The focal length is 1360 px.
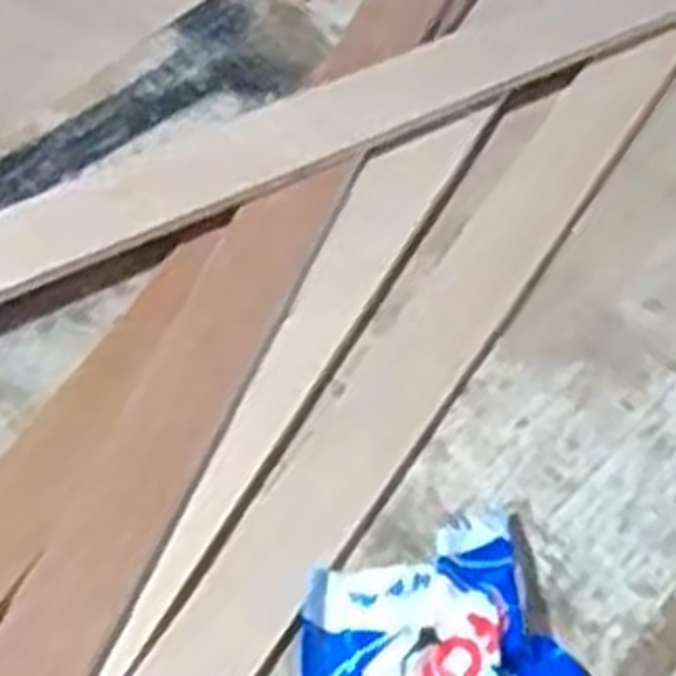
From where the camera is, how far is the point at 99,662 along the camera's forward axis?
68.3cm

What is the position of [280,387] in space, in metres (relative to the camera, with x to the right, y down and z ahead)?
(-0.032, 0.028, 0.776)

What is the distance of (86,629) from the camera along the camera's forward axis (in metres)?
0.69

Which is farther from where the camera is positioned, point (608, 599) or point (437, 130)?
point (437, 130)

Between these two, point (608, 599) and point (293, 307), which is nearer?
point (608, 599)

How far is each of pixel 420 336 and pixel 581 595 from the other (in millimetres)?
175

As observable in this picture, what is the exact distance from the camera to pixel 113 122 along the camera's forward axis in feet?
2.92

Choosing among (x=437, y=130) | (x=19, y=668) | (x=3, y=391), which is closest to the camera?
(x=19, y=668)

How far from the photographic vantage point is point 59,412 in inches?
29.90

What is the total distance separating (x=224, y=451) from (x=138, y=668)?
0.12 meters

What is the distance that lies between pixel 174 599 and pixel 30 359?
7.01 inches

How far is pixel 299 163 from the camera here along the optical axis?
2.798 ft

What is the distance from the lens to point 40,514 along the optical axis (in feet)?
2.36

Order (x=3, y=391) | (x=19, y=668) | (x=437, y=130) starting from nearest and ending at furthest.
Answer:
(x=19, y=668)
(x=3, y=391)
(x=437, y=130)

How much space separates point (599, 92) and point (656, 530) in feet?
1.05

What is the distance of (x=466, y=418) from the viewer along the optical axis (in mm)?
783

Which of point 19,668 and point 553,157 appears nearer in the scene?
point 19,668

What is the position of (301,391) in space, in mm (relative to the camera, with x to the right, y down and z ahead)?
(-21, 30, 776)

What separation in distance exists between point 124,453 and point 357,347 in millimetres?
150

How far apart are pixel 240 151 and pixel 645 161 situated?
10.57 inches

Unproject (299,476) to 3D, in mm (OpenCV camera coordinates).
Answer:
(-21, 75, 748)

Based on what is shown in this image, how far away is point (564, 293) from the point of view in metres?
0.83

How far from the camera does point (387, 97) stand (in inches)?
35.12
